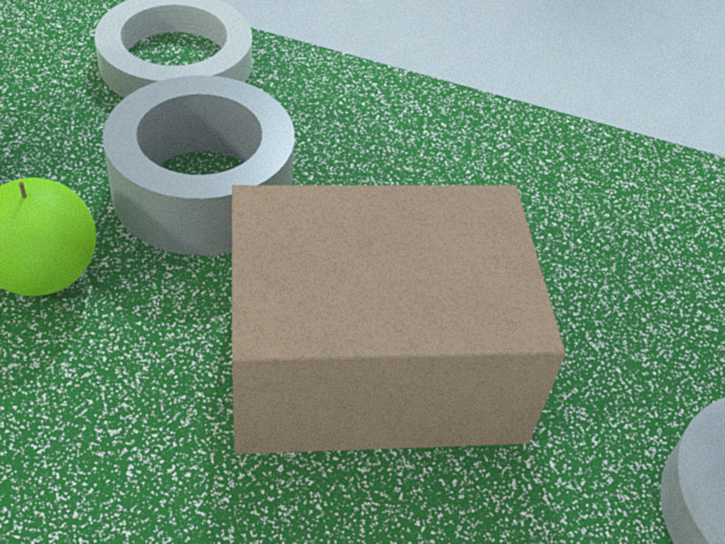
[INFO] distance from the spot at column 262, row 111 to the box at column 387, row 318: 20 centimeters
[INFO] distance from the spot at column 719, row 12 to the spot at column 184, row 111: 219 centimeters
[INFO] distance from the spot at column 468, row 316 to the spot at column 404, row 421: 7 centimeters
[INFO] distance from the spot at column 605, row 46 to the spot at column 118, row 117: 192 centimeters
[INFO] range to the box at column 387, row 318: 45 centimeters
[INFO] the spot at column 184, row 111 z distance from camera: 60 centimeters
